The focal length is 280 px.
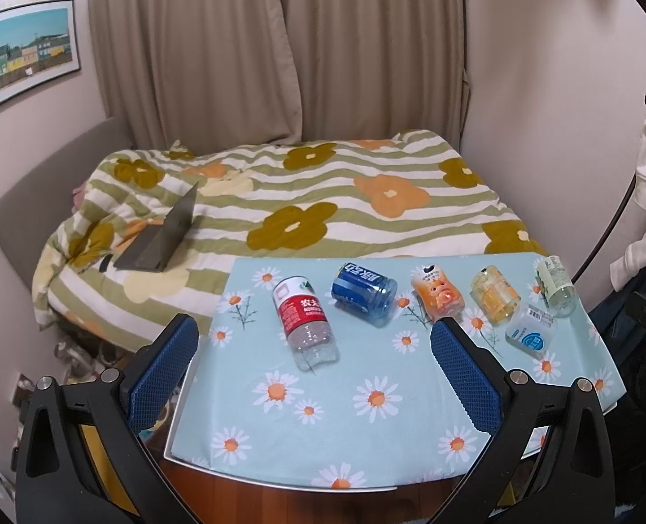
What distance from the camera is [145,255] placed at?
79.5cm

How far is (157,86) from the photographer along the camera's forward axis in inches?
44.78

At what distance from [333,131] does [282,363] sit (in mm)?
1413

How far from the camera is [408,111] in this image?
141.2 cm

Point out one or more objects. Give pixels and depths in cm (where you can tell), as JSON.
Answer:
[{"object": "yellow cup", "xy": [495, 296], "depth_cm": 36.8}, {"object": "white-blue cup", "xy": [531, 329], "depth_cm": 31.4}, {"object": "flowered quilt", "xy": [299, 206], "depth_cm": 95.5}, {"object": "green-label cup", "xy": [556, 285]}, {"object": "daisy-print table", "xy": [363, 435], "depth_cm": 29.0}, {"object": "blue cup", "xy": [363, 289], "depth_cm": 39.1}]

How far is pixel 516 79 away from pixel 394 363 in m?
1.208

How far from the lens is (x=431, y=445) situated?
0.268 metres

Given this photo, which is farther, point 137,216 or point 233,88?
point 233,88

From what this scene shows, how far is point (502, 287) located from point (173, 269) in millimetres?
846

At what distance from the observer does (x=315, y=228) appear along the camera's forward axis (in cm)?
83.8

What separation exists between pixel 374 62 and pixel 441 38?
0.427 meters

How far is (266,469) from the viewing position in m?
0.257

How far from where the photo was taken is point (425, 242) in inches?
27.20

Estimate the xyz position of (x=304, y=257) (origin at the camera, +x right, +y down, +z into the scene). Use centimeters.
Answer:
(-5.1, -1.3, 75.6)

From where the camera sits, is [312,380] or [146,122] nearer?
[312,380]

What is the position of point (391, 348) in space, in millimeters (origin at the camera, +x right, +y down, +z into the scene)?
(99, 126, 379)

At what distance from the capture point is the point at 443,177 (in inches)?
41.71

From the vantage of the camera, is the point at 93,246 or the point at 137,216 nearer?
the point at 93,246
